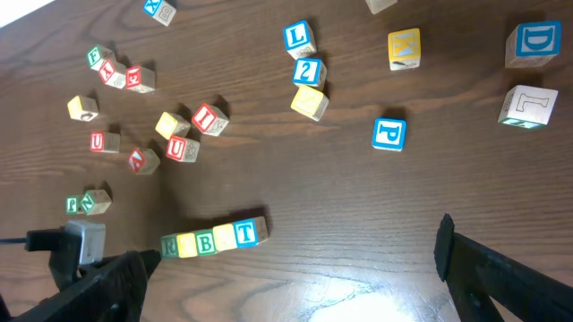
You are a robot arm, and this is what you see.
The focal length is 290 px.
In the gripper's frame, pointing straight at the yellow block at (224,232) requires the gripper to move down.
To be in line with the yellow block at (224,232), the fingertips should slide 7.5 cm left.
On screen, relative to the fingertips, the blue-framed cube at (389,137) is higher.
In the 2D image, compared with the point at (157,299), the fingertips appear higher.
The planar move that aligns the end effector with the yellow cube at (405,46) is 12.1 cm right and 5.4 cm up.
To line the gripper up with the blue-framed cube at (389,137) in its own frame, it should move 10.5 cm right and 3.1 cm down.
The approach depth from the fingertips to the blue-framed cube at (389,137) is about 20.6 cm.
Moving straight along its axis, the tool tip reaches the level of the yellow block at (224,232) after 21.8 cm.
